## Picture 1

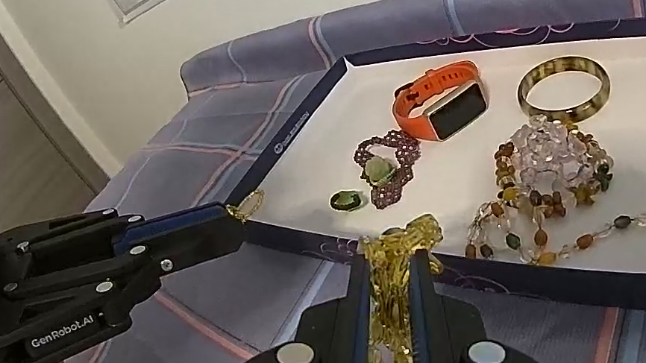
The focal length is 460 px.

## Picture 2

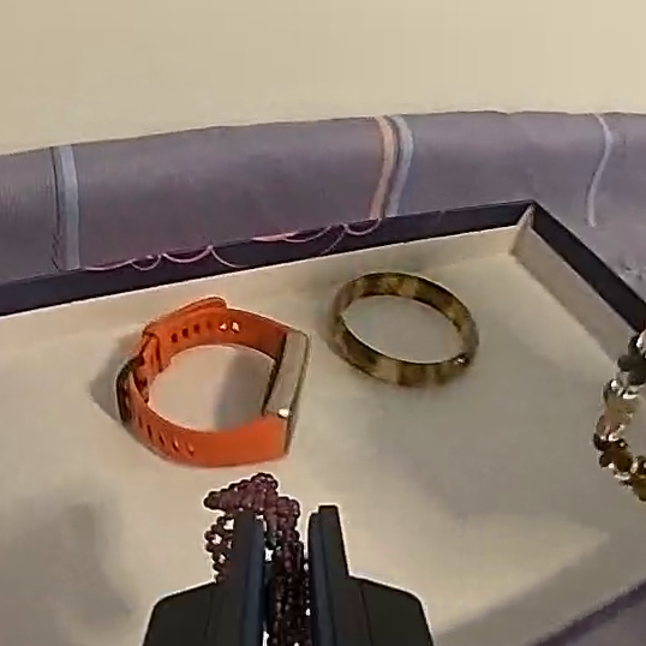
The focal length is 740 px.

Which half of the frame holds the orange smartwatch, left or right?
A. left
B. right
A.
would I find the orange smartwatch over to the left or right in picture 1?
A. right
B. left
A.
